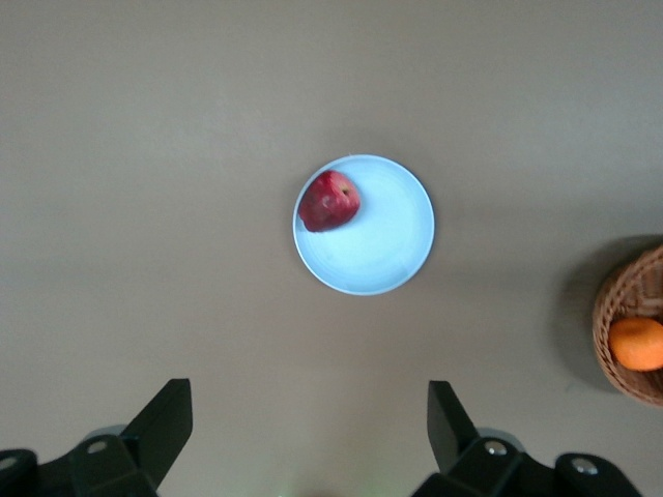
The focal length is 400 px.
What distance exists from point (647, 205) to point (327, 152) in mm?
459

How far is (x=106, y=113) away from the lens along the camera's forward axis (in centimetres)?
58.3

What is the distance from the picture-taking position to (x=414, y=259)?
1.910ft

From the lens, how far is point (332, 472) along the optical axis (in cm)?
68.3

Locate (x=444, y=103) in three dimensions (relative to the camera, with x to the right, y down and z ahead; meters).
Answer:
(0.152, -0.207, 0.551)

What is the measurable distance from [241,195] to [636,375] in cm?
62.4

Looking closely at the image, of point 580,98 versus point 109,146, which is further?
point 109,146

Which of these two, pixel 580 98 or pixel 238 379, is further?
pixel 238 379

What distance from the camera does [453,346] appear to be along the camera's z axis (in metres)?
0.62

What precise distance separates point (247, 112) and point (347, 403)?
477mm

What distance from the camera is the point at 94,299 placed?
64.6 centimetres

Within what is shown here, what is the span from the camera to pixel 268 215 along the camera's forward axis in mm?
599

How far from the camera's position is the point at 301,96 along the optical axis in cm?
56.1

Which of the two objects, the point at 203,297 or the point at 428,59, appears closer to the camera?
the point at 428,59

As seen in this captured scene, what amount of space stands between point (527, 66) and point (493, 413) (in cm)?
52.0

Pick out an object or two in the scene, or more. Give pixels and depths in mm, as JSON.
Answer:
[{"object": "orange", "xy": [636, 344], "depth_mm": 533}, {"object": "plate", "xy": [383, 239], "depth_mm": 589}, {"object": "apple", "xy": [330, 202], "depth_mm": 524}]

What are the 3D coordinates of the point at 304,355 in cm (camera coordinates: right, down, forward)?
(-4.9, 16.4, 64.2)

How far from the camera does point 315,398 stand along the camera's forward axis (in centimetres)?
65.6
